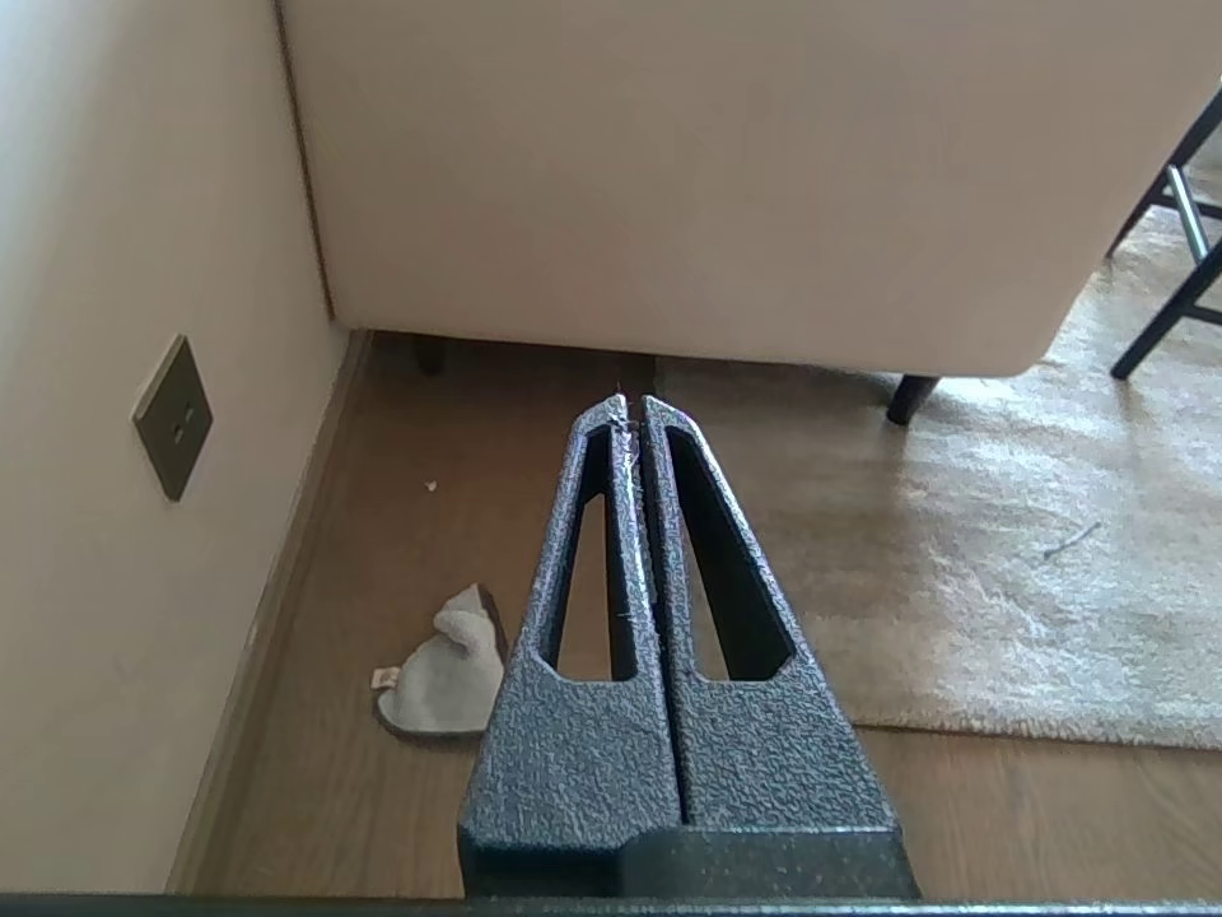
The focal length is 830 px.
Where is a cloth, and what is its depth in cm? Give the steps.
Position in the image: (439, 675)
Endpoints: (396, 734), (501, 630)
Size in the image = √((501 - 396)² + (734 - 630)²) = 148 px
Actual size ≈ 13.9 cm
Depth = focal length · actual size / size in the image = 830 · 13.9 / 148 = 78.0 cm
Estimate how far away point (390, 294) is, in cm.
92.3
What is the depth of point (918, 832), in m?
0.77
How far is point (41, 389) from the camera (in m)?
0.41
